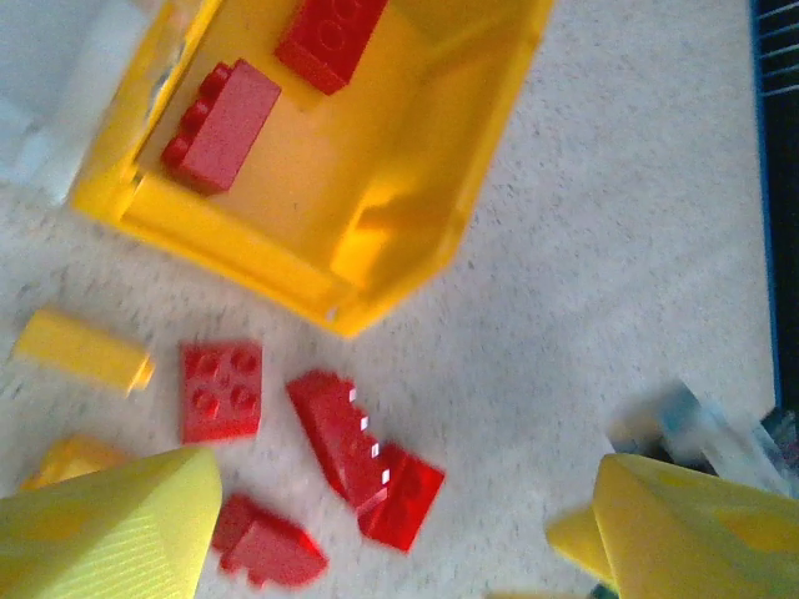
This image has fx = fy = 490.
- Trimming the picture from its right side, which would disappear sooner: the yellow brick at (81, 351) or the red sloped brick at (338, 431)?
- the red sloped brick
- If the camera pans left, will the yellow brick at (81, 351) drift toward the middle of the frame?
- yes
